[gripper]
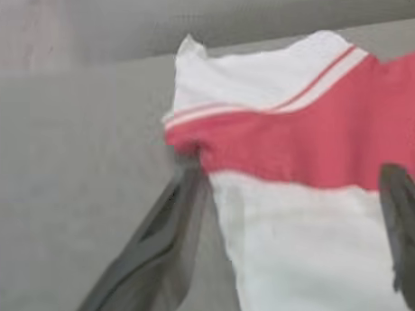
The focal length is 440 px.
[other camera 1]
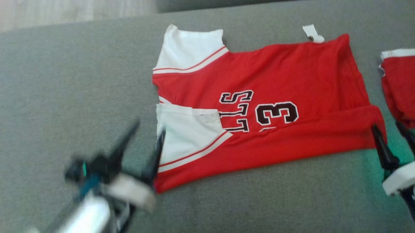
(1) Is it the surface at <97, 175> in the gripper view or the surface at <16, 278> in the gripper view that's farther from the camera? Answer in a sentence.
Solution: For the surface at <97, 175> in the gripper view versus the surface at <16, 278> in the gripper view, the deeper object is the surface at <97, 175> in the gripper view.
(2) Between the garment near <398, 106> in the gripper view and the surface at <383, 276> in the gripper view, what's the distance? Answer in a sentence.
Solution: A straight line from the garment near <398, 106> in the gripper view to the surface at <383, 276> in the gripper view would be 133 millimeters long.
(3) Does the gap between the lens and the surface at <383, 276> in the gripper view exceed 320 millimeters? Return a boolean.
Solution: false
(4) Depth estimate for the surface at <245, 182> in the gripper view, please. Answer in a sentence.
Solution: Seen from the camera, the surface at <245, 182> in the gripper view lies at a depth of 214 millimeters.
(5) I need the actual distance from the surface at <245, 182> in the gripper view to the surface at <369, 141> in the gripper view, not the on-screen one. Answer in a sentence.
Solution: The surface at <245, 182> in the gripper view and the surface at <369, 141> in the gripper view are 81 millimeters apart.
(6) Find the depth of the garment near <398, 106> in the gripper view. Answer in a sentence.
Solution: In camera coordinates, the garment near <398, 106> in the gripper view has a depth of 263 millimeters.
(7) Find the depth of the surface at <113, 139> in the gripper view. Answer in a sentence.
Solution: Relative to the camera, the surface at <113, 139> in the gripper view sits at a depth of 270 millimeters.
